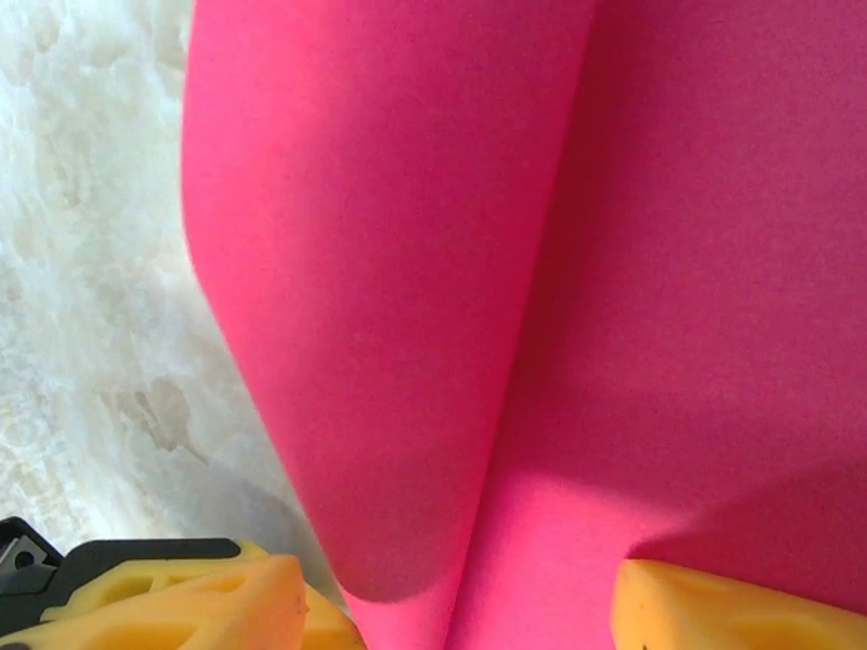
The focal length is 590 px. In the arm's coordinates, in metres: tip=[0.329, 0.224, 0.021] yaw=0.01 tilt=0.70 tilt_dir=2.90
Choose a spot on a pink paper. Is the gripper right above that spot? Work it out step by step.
Pink paper: pixel (720, 401)
Going straight down, the gripper lands at: (513, 545)
Offset right in the picture ~ 0.032 m
Offset up in the picture ~ 0.036 m
Picture right, in the arm's axes = (cos(yaw), sin(yaw)) = (cos(0.01), sin(0.01)) = (1.000, 0.010)
Picture up, in the arm's axes = (-sin(yaw), cos(yaw)) = (-0.010, 1.000)
Move = offset right * picture right + offset up * picture up = 0.032 * (1.000, 0.010) + 0.036 * (-0.010, 1.000) = (0.032, 0.036) m
Target = tip + move = (0.329, 0.224) + (0.032, 0.036) = (0.361, 0.260) m
Distance to move = sqrt(0.032**2 + 0.036**2) = 0.048 m
Lined up (within 0.02 m)? 0.048 >= 0.02, so no
